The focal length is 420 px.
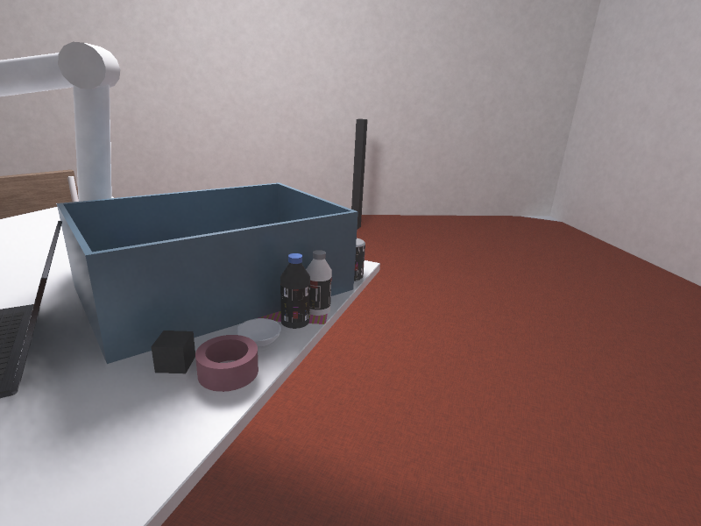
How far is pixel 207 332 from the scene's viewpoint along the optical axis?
0.903m

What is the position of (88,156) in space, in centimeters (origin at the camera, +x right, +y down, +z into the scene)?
(-66.0, -26.8, 105.1)

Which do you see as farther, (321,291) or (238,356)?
(321,291)

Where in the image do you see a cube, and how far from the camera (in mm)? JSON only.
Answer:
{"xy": [173, 351], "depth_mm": 757}

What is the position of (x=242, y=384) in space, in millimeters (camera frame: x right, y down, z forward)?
(-193, 216, 745)

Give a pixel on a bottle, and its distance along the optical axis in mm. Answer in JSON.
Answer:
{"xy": [320, 284], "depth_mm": 970}

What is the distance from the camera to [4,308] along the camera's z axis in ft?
3.151

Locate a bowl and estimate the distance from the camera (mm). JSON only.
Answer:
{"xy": [260, 330], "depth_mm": 912}

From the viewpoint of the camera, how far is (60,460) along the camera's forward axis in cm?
58.4

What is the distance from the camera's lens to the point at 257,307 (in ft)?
3.161

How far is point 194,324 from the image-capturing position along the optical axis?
2.878 feet

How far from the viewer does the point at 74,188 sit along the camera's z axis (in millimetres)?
2032

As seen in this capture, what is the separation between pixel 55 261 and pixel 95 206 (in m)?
0.324

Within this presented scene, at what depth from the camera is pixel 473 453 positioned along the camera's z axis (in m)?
1.608

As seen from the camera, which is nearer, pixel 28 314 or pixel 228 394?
pixel 228 394

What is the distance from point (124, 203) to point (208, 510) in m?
0.988

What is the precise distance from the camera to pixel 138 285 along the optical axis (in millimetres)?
779

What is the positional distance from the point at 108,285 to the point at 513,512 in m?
1.406

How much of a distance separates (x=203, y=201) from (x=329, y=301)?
499mm

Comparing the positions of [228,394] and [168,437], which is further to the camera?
[228,394]
